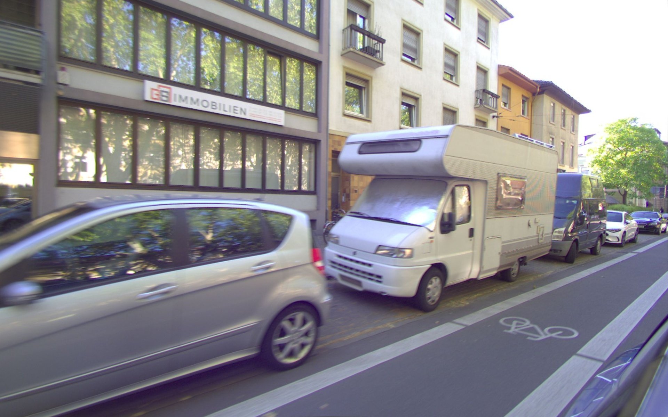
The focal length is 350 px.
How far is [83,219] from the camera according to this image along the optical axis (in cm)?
234

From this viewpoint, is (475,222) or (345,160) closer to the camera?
(475,222)

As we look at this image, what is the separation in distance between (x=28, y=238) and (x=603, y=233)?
1543 centimetres

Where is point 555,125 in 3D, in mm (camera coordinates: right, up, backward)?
(17506, 5876, -26802)

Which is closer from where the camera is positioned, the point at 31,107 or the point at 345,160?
the point at 345,160

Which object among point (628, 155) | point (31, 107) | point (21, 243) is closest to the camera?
point (21, 243)

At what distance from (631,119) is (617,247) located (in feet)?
159

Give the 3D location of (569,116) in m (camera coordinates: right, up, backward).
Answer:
(20.02, 7.06, -28.89)

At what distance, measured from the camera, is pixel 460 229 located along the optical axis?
18.2ft

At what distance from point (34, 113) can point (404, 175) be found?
853 centimetres

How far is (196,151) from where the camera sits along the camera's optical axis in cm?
1007

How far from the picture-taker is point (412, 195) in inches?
234

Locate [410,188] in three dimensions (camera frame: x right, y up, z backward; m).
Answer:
(1.40, 0.27, -6.00)

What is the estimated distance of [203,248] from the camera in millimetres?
4274

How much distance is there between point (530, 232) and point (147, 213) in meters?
7.27

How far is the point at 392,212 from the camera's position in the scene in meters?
5.75

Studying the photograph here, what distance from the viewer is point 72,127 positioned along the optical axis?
8455mm

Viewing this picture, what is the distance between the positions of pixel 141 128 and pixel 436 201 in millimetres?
8105

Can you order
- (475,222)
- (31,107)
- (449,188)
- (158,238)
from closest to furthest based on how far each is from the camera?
(158,238) < (449,188) < (475,222) < (31,107)

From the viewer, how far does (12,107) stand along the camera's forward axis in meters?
8.05

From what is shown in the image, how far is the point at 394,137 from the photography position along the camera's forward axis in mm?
5665

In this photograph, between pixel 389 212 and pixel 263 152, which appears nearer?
pixel 389 212

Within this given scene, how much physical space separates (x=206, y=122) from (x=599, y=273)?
10988 mm
